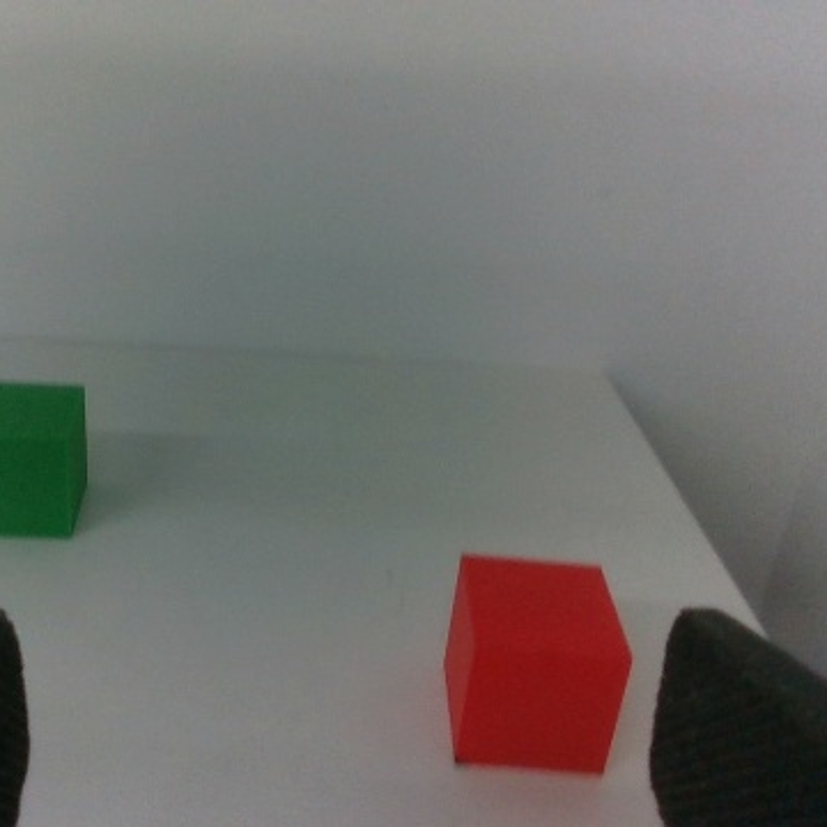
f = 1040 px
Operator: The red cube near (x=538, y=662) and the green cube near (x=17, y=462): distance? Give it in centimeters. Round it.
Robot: About 23 centimeters.
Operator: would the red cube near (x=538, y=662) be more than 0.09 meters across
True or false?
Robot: false
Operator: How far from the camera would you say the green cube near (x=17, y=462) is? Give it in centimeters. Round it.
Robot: It's roughly 44 centimeters from the lens.
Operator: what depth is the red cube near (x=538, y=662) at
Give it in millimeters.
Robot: Somewhere near 332 millimeters.
